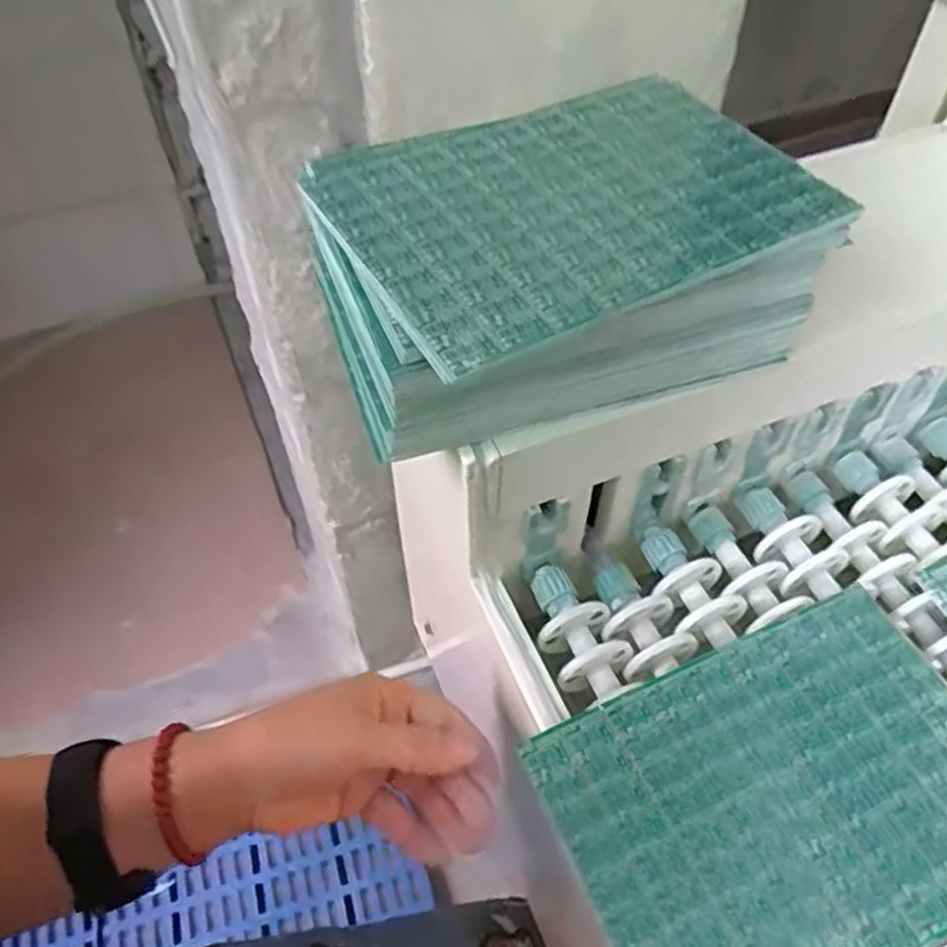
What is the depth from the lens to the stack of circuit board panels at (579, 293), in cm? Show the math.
Edges: (334, 332), (860, 204)
True size across the view ~ 25.2 cm
Size in the image = sqrt((860 - 334)**2 + (332 - 204)**2) = 541 px
Focal length ~ 790 px
Depth = focal length * true size / size in the image = 790 * 25.2 / 541 = 36.8 cm
